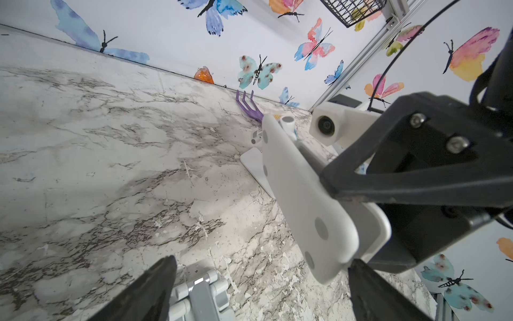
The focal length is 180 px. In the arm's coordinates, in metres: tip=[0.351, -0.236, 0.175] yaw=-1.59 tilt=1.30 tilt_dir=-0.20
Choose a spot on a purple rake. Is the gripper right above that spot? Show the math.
Purple rake: pixel (255, 114)
Where the gripper would land: (182, 307)
Offset right in the picture ≈ 0.080 m
Offset up in the picture ≈ 0.410 m
Picture right, in the arm's axes = (cos(yaw), sin(yaw)) = (cos(-1.59), sin(-1.59)) = (-0.019, -1.000)
Picture up, in the arm's axes = (-sin(yaw), cos(yaw)) = (1.000, -0.019)
Move = offset right × picture right + offset up × picture up = 0.080 × (-0.019, -1.000) + 0.410 × (1.000, -0.019) = (0.408, -0.088) m
Goal = tip + move = (0.351, -0.236) + (0.408, -0.088) = (0.759, -0.324) m
Distance to move = √(0.408² + (-0.088)²) = 0.417 m
Lined up (within 0.02 m)? 0.417 ≥ 0.02, so no
